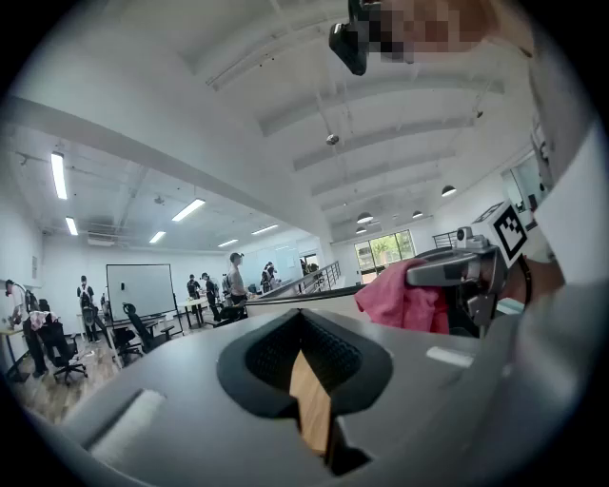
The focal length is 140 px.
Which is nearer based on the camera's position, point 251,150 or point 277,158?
point 251,150

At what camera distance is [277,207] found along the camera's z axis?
2.242m

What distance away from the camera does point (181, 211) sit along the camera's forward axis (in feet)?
8.931

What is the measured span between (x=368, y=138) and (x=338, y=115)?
42.57 inches

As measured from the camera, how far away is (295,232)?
6105 mm

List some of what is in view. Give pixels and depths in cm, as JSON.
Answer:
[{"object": "cloth", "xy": [404, 300], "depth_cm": 16.5}]

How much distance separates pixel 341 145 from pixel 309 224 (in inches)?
85.58

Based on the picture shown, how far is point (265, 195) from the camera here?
6.358ft

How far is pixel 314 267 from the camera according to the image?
5717mm

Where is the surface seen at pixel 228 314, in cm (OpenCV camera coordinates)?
(-69.3, 71.7, 121.9)

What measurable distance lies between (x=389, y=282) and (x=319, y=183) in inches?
181.78

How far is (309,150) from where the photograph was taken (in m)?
3.015

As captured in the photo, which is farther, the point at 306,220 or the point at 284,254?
the point at 284,254

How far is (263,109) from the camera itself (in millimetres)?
1836

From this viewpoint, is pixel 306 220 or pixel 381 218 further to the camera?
pixel 381 218

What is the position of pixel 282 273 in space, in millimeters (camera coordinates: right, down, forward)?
(-764, 1383, 5926)

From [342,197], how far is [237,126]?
14.557 feet

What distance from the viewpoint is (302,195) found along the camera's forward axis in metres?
3.799
